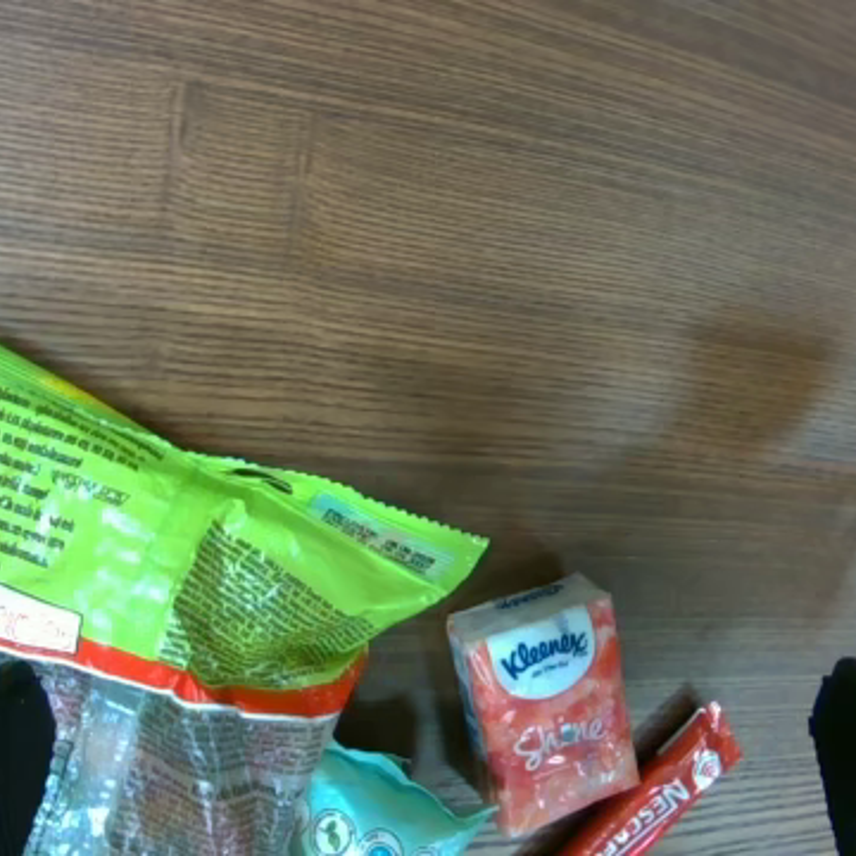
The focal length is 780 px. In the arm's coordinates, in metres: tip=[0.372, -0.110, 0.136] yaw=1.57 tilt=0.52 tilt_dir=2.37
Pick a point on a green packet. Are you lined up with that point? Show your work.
Green packet: at (174, 569)
Where the gripper would land: (275, 524)
Offset right in the image ≈ -0.025 m
Offset up in the image ≈ -0.008 m
Image right, in the arm's axes = (cos(yaw), sin(yaw)) = (cos(1.57), sin(1.57)) = (0.001, 1.000)
Image up, in the arm's axes = (-sin(yaw), cos(yaw)) = (-1.000, 0.001)
Move = offset right · image right + offset up · image up = -0.025 · (0.001, 1.000) + (-0.008) · (-1.000, 0.001) = (0.008, -0.025) m
Goal = tip + move = (0.372, -0.110) + (0.008, -0.025) = (0.380, -0.135) m
Length of the move = √(0.008² + (-0.025)²) = 0.026 m
Lined up (within 0.02 m)? 0.026 ≥ 0.02, so no
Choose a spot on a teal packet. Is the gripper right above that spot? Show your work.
Teal packet: at (369, 816)
Where the gripper would land: (275, 524)
Offset right in the image ≈ 0.029 m
Offset up in the image ≈ -0.095 m
Image right, in the arm's axes = (cos(yaw), sin(yaw)) = (cos(1.57), sin(1.57)) = (0.001, 1.000)
Image up, in the arm's axes = (-sin(yaw), cos(yaw)) = (-1.000, 0.001)
Move = offset right · image right + offset up · image up = 0.029 · (0.001, 1.000) + (-0.095) · (-1.000, 0.001) = (0.095, 0.029) m
Goal = tip + move = (0.372, -0.110) + (0.095, 0.029) = (0.467, -0.081) m
Length of the move = √(0.095² + 0.029²) = 0.099 m
Lined up (within 0.02 m)? 0.099 ≥ 0.02, so no
